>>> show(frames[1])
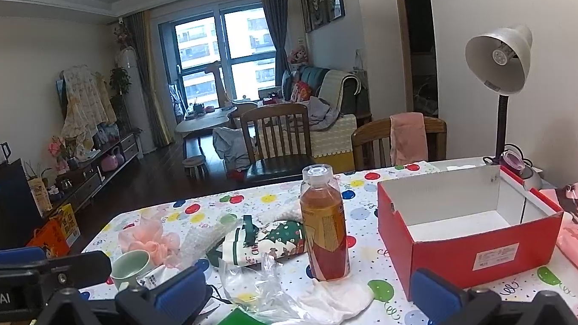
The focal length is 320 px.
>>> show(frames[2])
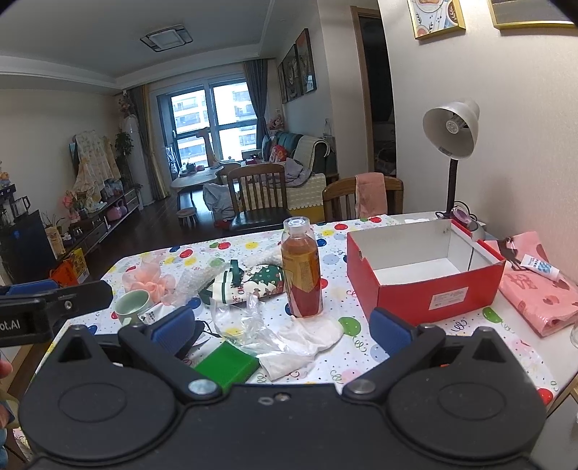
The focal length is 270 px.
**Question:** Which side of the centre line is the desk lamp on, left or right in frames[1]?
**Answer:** right

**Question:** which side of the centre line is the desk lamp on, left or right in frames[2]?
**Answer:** right

